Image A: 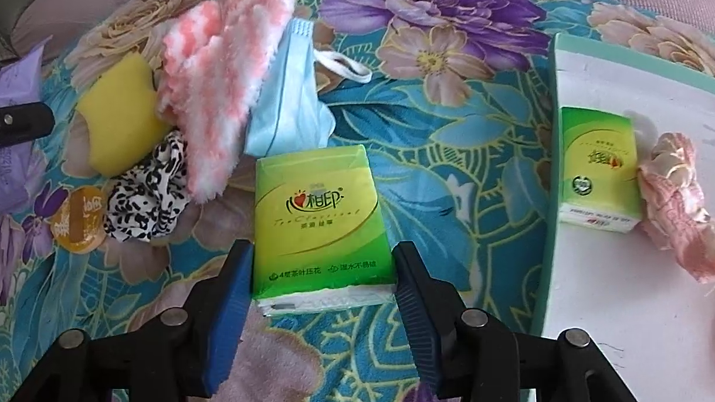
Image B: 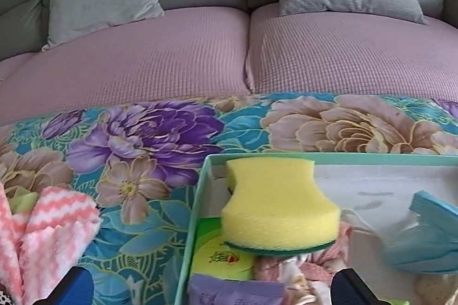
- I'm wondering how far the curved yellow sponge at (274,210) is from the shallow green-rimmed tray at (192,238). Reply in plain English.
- Straight-line distance, the shallow green-rimmed tray at (192,238) to the curved yellow sponge at (274,210): 7.0 cm.
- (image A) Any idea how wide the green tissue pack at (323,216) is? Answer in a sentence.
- The width of the green tissue pack at (323,216) is 4.4 cm.
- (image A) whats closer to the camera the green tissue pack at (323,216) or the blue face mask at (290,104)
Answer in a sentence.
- Between the green tissue pack at (323,216) and the blue face mask at (290,104), the one more in the foreground is the green tissue pack.
